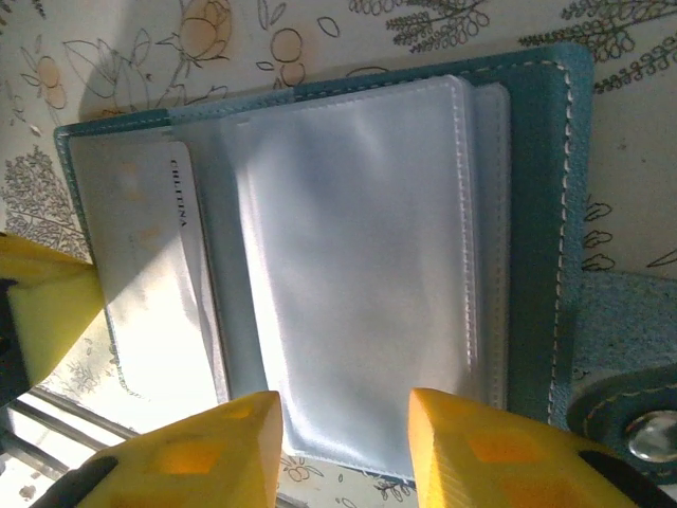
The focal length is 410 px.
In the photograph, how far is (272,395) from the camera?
0.09 metres

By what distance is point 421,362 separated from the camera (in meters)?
0.10

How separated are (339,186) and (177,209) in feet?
0.17

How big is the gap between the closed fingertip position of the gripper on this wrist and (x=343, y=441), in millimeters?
28

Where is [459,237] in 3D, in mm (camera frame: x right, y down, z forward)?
(25, -3, 86)

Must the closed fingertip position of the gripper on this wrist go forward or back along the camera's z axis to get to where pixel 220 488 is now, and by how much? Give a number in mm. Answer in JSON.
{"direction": "back", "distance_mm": 37}

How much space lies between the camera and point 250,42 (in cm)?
10.3

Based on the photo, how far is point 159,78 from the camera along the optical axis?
0.12 meters

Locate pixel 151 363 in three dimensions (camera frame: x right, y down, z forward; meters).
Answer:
(-0.068, 0.040, 0.148)

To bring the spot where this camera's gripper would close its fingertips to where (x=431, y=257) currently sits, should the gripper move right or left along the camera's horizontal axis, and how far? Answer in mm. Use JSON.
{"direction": "right", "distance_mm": 18}

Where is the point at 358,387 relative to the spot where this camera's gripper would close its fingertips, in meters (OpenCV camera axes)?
(0.003, -0.001, 0.014)

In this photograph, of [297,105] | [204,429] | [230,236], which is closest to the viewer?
[204,429]

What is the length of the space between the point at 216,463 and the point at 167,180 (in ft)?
0.26

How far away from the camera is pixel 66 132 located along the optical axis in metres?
0.14

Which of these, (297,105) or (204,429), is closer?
(204,429)

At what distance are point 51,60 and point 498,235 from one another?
154mm

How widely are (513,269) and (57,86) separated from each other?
0.514 feet

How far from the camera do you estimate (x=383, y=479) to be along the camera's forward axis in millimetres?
122

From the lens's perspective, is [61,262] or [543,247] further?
[61,262]

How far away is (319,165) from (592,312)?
0.216ft

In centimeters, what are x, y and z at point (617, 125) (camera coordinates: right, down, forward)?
(5.0, -2.3, 7.4)

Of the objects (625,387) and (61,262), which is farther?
(61,262)

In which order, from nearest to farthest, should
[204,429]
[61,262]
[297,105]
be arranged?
1. [204,429]
2. [297,105]
3. [61,262]

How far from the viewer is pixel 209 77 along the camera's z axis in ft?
0.36

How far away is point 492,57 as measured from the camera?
0.08 meters

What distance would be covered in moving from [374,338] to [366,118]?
51mm

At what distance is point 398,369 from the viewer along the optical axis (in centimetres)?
10.1
